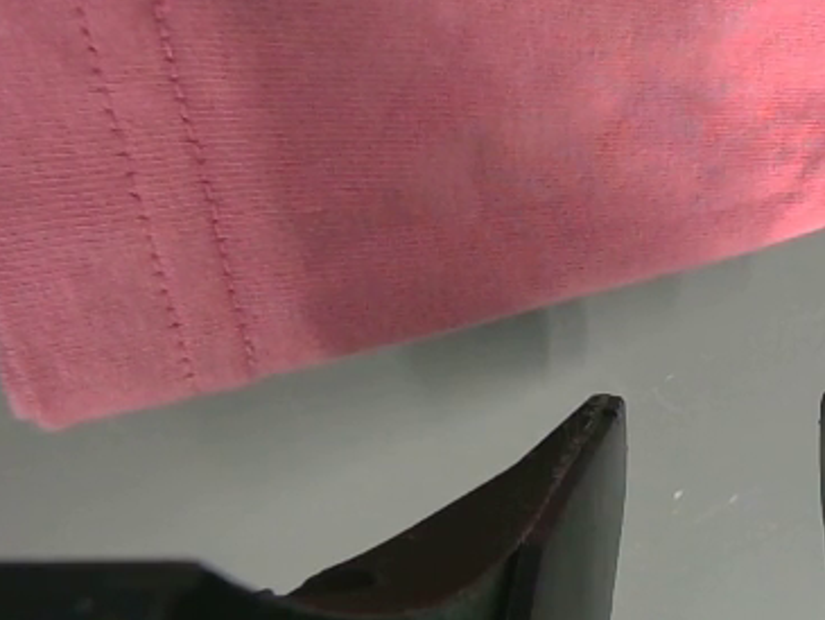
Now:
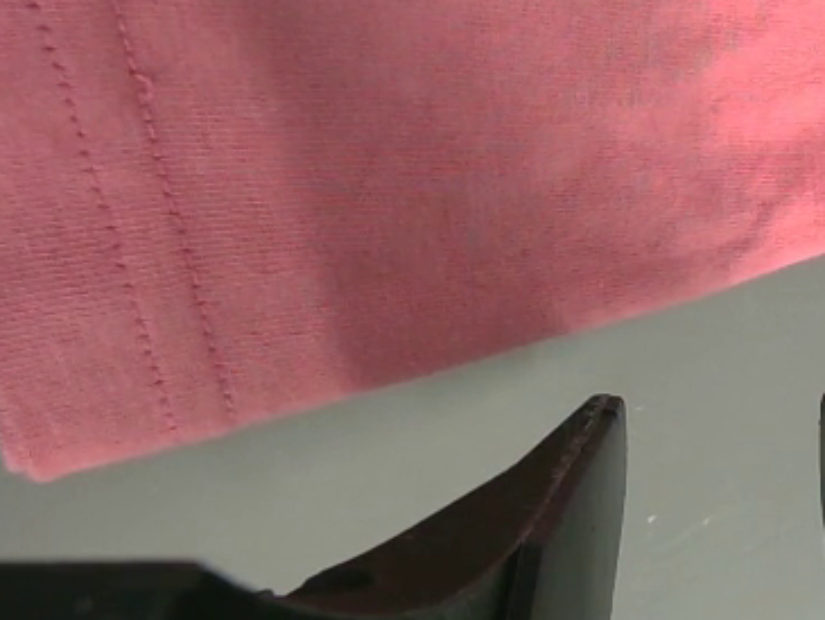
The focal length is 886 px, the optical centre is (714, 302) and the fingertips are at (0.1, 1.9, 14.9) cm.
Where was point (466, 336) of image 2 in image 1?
[500, 286]
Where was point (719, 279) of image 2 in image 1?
[763, 235]
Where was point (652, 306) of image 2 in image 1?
[694, 261]
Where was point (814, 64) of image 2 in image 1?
out of view
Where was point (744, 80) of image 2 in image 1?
[793, 21]
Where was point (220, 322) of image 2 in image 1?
[240, 261]
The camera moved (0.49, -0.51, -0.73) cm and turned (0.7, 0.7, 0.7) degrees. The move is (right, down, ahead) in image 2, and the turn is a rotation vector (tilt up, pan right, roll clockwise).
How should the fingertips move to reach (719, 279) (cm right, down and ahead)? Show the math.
In image 1: (763, 235)
Lens distortion: small
Corrected for the turn = (763, 235) rotated by (-0.7, -0.7, -0.7) degrees = (751, 245)
Disparity in y = 245 - 279 = -34 px
Pixels from centre = 245 - 302 = -57 px
Depth = (focal length × move down - pixels from centre × move ahead) / disparity = (886 × (-0.51) - (-57) × (-0.73)) / (-34) = (-451.86 - 41.61) / (-34) = -493.47 / (-34) = 14.5 cm
Right of the camera = (x - centre x) × depth / focal length = (719 - 714) × 14.5 / 886 = 0.1 cm
Down from the camera = (y - centre y) × depth / focal length = (279 - 302) × 14.5 / 886 = -0.4 cm
From the fingertips = (right, down, depth) - fingertips = (0.1, -0.4, 14.5) - (0.1, 1.9, 14.9) = (0.0, -2.3, -0.4) cm
Between the fingers? maybe
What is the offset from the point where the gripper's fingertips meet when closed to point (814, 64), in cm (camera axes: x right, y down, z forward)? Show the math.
In image 1: out of view, so can't triangulate
Depth by eye ≈ 14.1 cm
Right of the camera = (x - centre x) × depth / focal length = (814 - 714) × 14.1 / 886 = 1.6 cm
Down from the camera = (y - centre y) × depth / focal length = (64 - 302) × 14.1 / 886 = -3.8 cm
From the fingertips = (right, down, depth) - fingertips = (1.6, -3.8, 14.1) - (0.1, 1.9, 14.9) = (1.5, -5.7, -0.8) cm
Between the fingers? no
